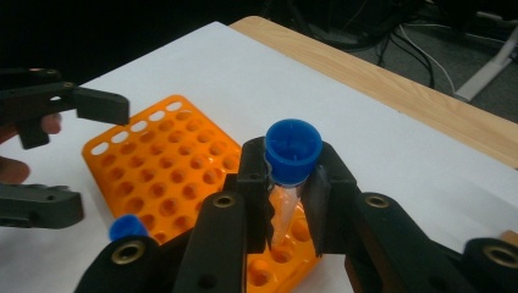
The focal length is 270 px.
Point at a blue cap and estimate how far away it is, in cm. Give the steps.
Location: (293, 141)
Endpoints: (293, 120), (293, 184)
Span in the image = 184 − 120 = 64 px
Real span ≈ 2.1 cm
Distance = focal length × real span ÷ span in the image = 270 × 2.1 ÷ 64 = 8.9 cm
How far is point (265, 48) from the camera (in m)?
0.461
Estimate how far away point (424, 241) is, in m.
0.055
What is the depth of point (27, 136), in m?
0.187
